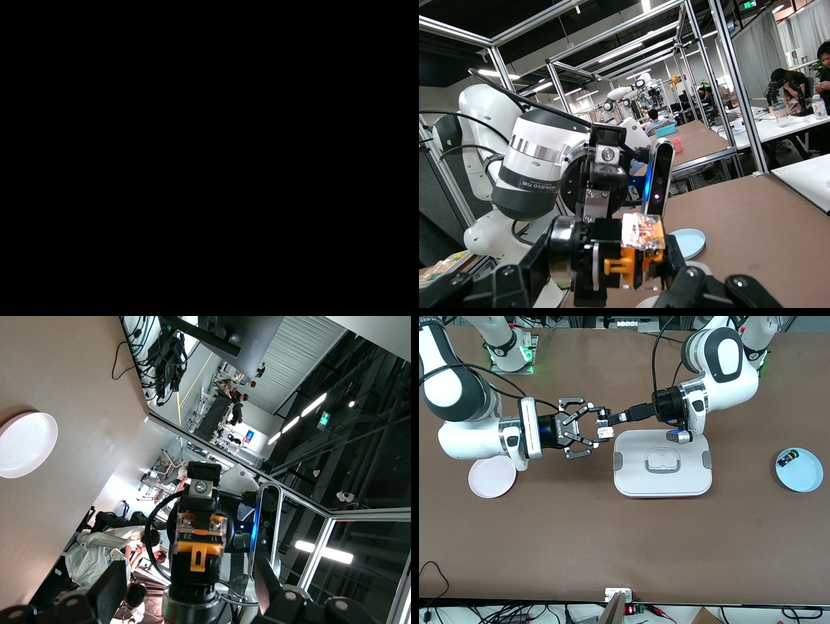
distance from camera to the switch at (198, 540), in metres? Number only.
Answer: 0.196
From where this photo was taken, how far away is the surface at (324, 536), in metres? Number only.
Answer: 1.306
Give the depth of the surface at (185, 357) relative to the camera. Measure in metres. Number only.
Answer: 1.164
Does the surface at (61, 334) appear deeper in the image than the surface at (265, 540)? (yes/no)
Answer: yes
